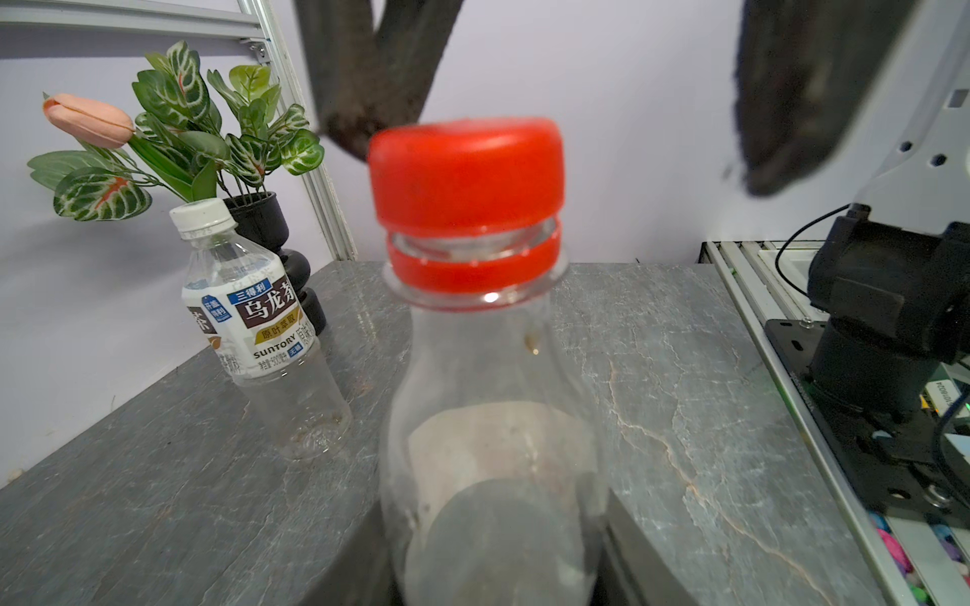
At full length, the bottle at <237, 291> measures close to 21.3 centimetres.
